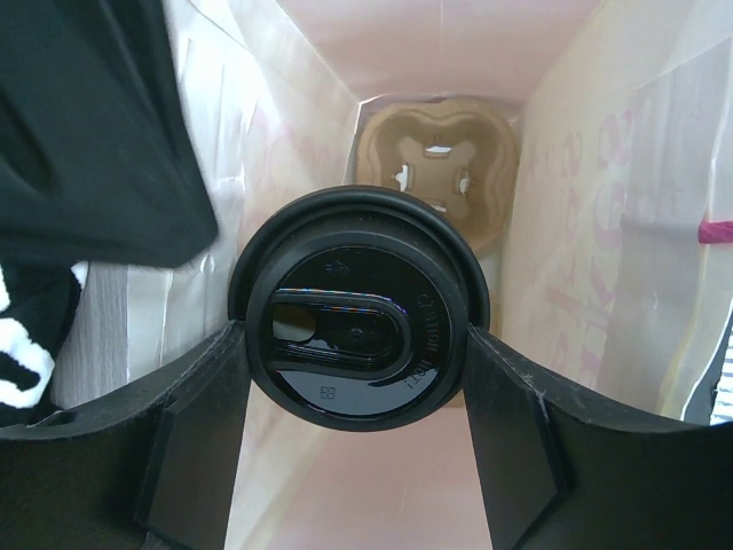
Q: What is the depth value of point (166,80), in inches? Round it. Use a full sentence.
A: The estimated depth of point (166,80) from the camera is 3 in.
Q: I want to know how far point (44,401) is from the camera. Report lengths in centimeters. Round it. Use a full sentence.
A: From the viewpoint of this photo, point (44,401) is 40 cm away.
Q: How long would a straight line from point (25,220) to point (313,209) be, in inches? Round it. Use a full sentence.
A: The distance of point (25,220) from point (313,209) is about 3 in.
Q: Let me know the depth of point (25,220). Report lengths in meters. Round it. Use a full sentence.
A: From where the picture was taken, point (25,220) is about 0.06 m away.
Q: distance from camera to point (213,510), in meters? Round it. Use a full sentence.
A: In camera coordinates, point (213,510) has a depth of 0.10 m.
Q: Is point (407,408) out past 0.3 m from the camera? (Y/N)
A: N.
